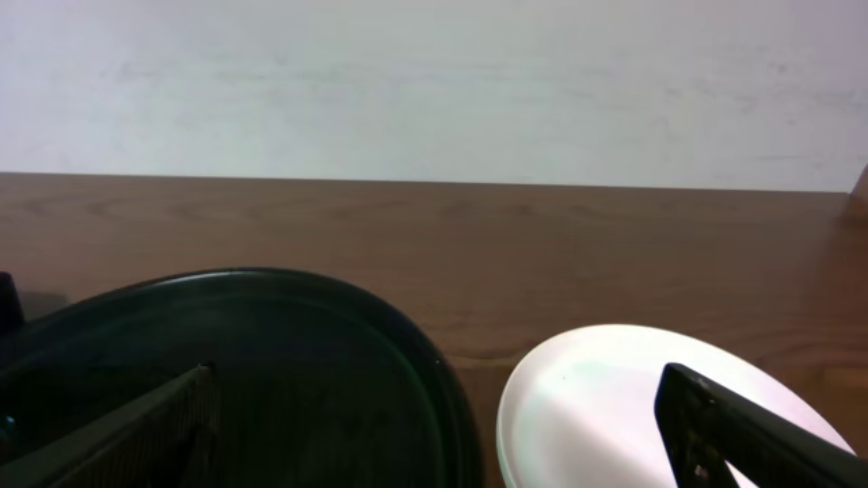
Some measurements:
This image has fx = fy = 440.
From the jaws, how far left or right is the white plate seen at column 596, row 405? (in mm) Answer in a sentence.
The arm's lateral step to align the jaws with the white plate seen at column 596, row 405 is 108 mm to the right.
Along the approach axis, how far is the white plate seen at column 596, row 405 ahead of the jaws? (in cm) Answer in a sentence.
The fingertips would draw even with the white plate seen at column 596, row 405 after a forward move of 14.7 cm.
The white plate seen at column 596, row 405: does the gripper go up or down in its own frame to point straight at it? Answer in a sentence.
For pointing at the white plate seen at column 596, row 405, the required vertical shift in the gripper's own frame is down.
